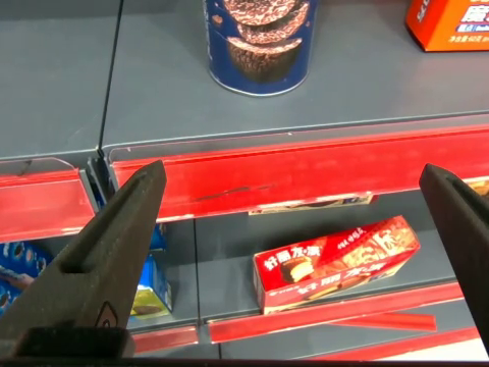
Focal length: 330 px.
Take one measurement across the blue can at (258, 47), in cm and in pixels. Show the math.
True size ≈ 6.2 cm
Edges: (208, 47), (310, 47)
Size in pixels = 310 − 208 = 102 px
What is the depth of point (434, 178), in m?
0.11
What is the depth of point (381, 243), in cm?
47.3
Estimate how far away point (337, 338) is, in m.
0.60
